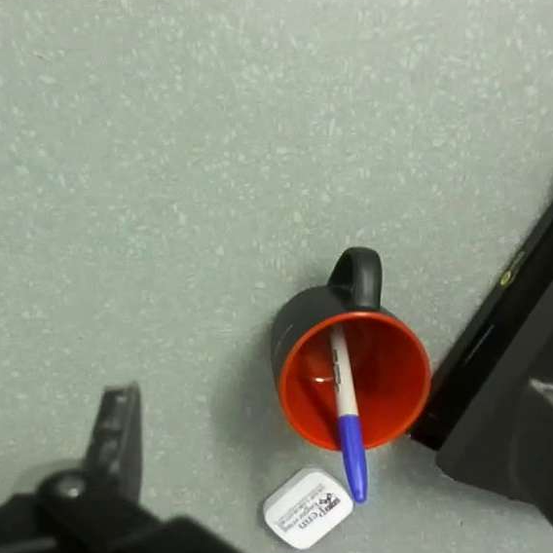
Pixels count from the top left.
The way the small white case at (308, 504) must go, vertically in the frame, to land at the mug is up.
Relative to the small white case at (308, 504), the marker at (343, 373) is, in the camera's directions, 7 millimeters to the right, 104 millimeters up and 87 millimeters back.
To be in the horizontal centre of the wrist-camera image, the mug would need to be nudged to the left.
